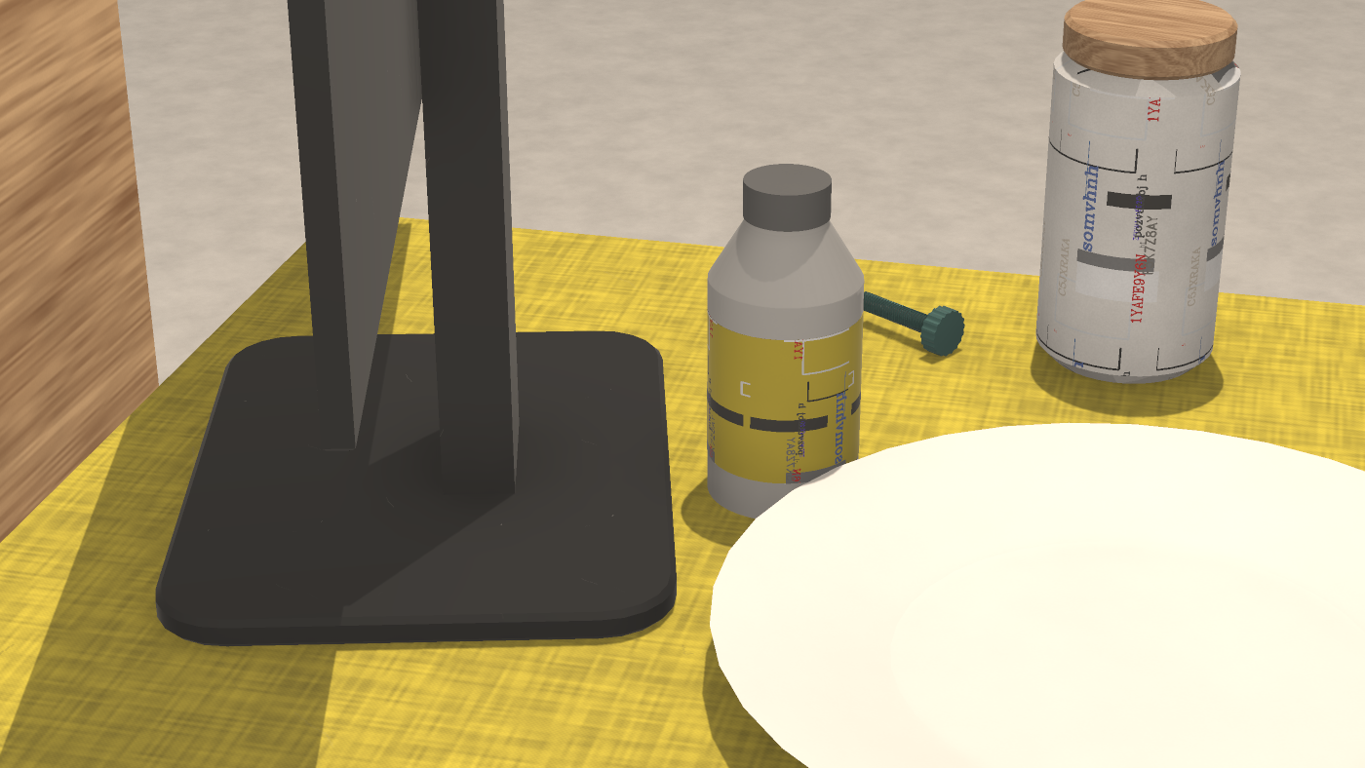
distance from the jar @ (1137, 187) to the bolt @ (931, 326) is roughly 10 centimeters
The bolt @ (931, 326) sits 96 centimeters from the camera.
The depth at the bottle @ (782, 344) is 82 centimeters.
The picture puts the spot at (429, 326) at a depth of 99 centimeters.
